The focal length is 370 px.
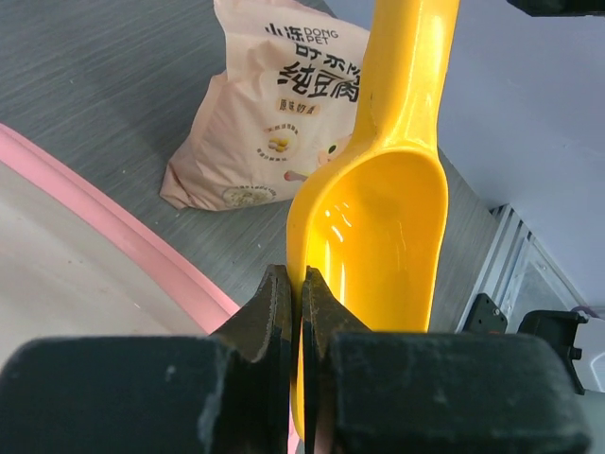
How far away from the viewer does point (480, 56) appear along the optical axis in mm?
549

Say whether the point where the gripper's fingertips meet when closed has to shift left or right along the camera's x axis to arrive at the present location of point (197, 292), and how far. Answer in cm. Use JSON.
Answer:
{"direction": "left", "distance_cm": 6.5}

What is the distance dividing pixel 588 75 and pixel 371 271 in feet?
1.766

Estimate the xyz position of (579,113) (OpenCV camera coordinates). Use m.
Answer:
(0.400, -0.168, 0.531)

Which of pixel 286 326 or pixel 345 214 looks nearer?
pixel 286 326

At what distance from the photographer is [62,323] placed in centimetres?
29.6

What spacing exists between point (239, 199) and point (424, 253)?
232 millimetres

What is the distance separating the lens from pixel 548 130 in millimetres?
567

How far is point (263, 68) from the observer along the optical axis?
24.6 centimetres

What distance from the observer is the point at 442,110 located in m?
0.627

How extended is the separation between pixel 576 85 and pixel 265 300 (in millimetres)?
606

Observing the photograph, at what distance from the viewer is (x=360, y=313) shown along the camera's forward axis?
164mm

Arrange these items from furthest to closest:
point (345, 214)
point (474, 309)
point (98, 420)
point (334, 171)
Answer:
point (474, 309) > point (345, 214) > point (334, 171) > point (98, 420)

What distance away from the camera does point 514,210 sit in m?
0.694

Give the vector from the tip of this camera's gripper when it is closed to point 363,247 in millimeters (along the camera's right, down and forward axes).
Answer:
(29, -10, 12)

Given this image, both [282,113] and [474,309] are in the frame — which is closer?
[282,113]

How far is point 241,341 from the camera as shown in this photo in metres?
0.075

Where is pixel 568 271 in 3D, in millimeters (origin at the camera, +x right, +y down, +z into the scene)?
(516, 83, 714)

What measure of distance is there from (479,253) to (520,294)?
112 millimetres

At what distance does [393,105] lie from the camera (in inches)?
4.54

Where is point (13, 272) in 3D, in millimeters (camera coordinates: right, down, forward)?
(-228, 35, 289)

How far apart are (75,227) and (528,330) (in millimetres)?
484

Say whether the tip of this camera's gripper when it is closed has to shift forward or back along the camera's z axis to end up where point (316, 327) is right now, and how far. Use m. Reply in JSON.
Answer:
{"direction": "back", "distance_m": 0.065}

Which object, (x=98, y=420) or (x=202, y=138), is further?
(x=202, y=138)

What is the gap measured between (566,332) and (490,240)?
0.251 metres

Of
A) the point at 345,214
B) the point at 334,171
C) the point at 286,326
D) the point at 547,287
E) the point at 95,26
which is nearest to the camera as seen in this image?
the point at 286,326

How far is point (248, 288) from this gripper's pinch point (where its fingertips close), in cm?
24.8
